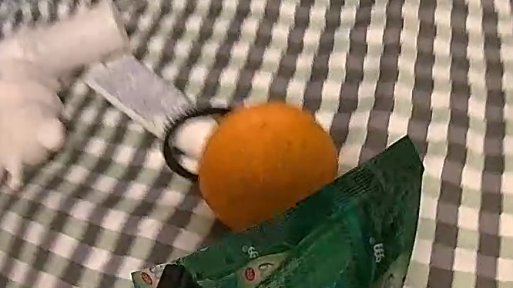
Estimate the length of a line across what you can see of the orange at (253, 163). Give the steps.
True size ≈ 5.4 cm
Edge pixels: (202, 195), (318, 123)
Size in the image = sqrt((318 - 202)^2 + (195 - 123)^2) = 137 px
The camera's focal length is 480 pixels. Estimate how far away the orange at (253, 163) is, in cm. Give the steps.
Depth = focal length * true size / size in the image = 480 * 5.4 / 137 = 18.9 cm
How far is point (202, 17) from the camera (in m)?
0.294
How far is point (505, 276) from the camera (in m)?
0.163
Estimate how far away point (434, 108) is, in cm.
21.9
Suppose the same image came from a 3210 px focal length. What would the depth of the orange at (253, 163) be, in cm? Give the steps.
Depth = focal length * true size / size in the image = 3210 * 5.4 / 137 = 126.5 cm
